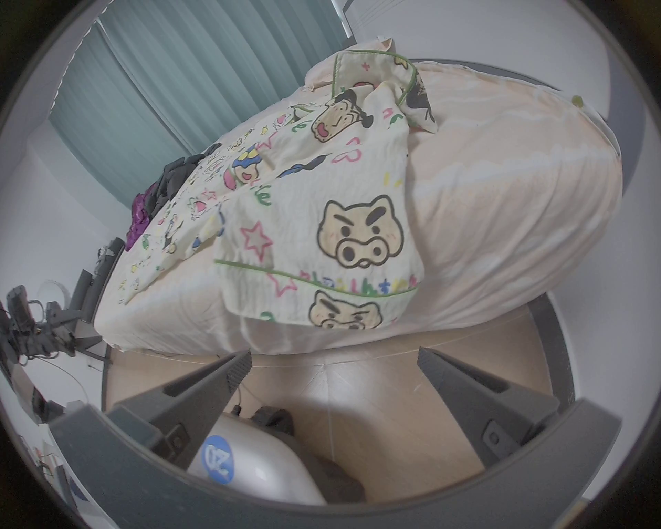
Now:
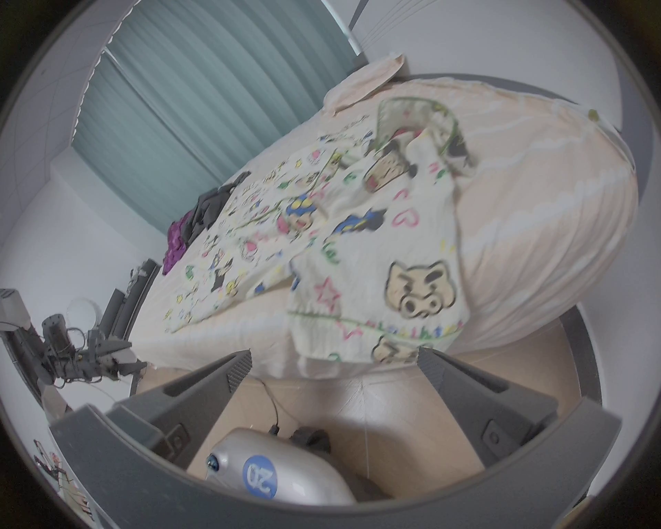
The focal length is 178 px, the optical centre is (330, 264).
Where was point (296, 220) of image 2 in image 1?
[242, 172]
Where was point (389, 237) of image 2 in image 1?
[326, 174]
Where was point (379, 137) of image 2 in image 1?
[335, 89]
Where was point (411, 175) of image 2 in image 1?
[366, 125]
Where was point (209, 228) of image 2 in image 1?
[171, 199]
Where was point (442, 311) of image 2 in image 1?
[388, 261]
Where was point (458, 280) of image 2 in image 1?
[405, 220]
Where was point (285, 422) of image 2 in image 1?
[248, 401]
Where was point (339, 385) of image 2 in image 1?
[302, 364]
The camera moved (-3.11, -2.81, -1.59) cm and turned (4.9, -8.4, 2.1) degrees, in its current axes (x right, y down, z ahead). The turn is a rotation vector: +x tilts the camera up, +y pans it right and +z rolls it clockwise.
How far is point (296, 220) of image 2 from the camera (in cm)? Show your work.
Match in image 1: (242, 172)
Lens distortion: too large to triangulate
Depth by eye ≈ 19.8 cm
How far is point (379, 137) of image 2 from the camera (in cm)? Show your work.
Match in image 1: (335, 89)
Lens distortion: too large to triangulate
Depth by eye ≈ 15.5 cm
